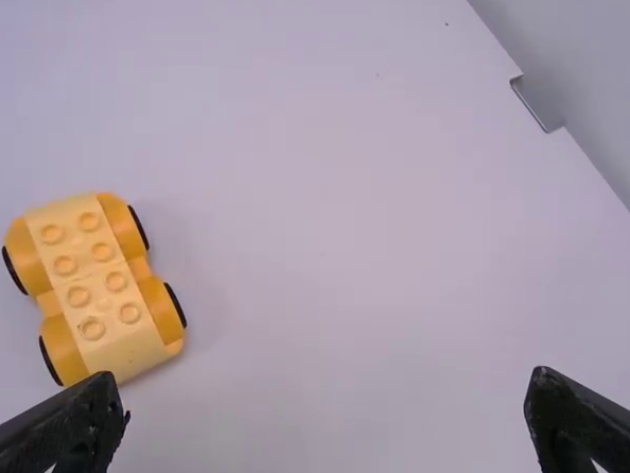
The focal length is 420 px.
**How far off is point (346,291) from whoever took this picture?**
26.3 cm

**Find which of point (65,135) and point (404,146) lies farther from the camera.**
Point (404,146)

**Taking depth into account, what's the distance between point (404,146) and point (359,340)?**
15.8 cm

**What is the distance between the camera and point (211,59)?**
29.9 cm

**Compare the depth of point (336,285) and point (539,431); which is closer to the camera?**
Point (539,431)

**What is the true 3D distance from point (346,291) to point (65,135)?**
19.2 cm

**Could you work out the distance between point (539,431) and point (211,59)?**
29.6 cm

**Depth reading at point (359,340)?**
25.3 cm

